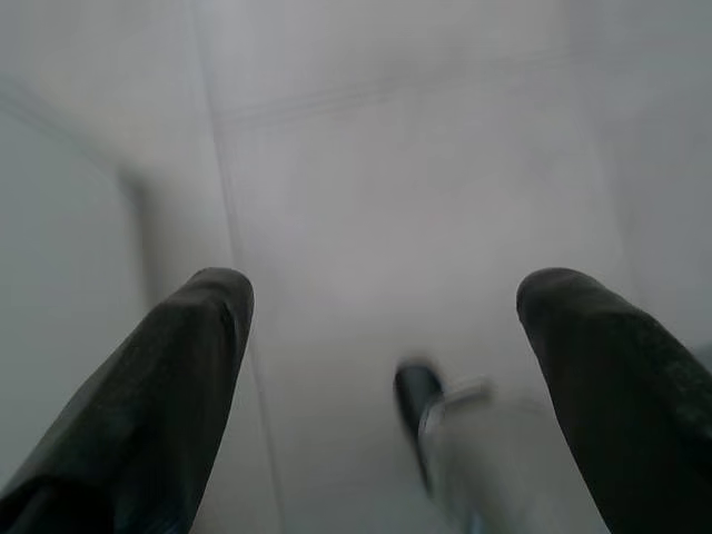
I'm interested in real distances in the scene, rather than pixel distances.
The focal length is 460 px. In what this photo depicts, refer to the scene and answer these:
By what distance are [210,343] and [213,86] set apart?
2.310 feet

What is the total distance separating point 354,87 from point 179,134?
0.274 metres

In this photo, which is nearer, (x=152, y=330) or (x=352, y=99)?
(x=152, y=330)

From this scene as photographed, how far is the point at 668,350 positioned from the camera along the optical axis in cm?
6.5

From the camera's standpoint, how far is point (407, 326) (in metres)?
0.668

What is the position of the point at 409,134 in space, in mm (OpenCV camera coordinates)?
(75, -197, 677)

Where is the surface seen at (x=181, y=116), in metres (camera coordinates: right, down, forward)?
(-0.271, -0.227, 0.687)

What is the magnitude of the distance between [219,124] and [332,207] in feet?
0.702

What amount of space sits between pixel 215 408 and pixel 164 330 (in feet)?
0.062

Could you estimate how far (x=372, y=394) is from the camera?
65.9cm

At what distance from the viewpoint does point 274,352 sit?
2.183 feet

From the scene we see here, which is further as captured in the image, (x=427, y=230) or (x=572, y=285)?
(x=427, y=230)

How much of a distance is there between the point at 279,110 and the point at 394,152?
184 millimetres

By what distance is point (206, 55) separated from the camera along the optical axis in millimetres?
693

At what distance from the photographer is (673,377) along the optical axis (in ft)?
0.201

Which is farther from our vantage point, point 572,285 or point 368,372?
point 368,372

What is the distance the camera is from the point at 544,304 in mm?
92

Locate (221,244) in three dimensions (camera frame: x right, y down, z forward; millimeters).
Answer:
(-203, -32, 668)

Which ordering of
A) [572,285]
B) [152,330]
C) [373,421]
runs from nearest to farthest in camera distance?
[152,330], [572,285], [373,421]

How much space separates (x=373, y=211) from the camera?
0.667m

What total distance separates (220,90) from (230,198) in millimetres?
168

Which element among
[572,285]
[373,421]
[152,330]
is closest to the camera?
[152,330]

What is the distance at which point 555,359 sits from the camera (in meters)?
0.089
